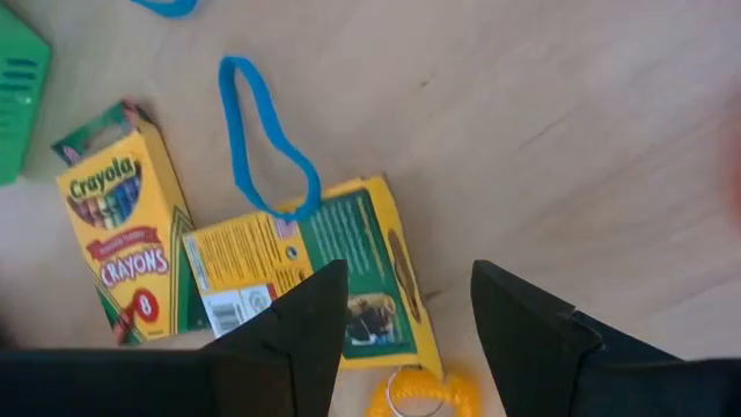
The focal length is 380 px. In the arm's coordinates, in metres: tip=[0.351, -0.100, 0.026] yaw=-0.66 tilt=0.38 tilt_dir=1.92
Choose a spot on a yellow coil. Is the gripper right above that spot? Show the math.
Yellow coil: at (418, 393)
Where the gripper would land: (430, 249)
Offset right in the picture ≈ -0.003 m
Offset up in the picture ≈ -0.057 m
Picture right, in the arm's axes = (cos(yaw), sin(yaw)) = (cos(-0.66), sin(-0.66)) = (0.790, -0.613)
Picture up, in the arm's axes = (-sin(yaw), cos(yaw)) = (0.613, 0.790)
Move = offset right × picture right + offset up × picture up = -0.003 × (0.790, -0.613) + (-0.057) × (0.613, 0.790) = (-0.037, -0.043) m
Goal = tip + move = (0.351, -0.100) + (-0.037, -0.043) = (0.314, -0.143) m
Length of the move = √((-0.037)² + (-0.043)²) = 0.057 m
Lined up (within 0.02 m)? 0.057 ≥ 0.02, so no
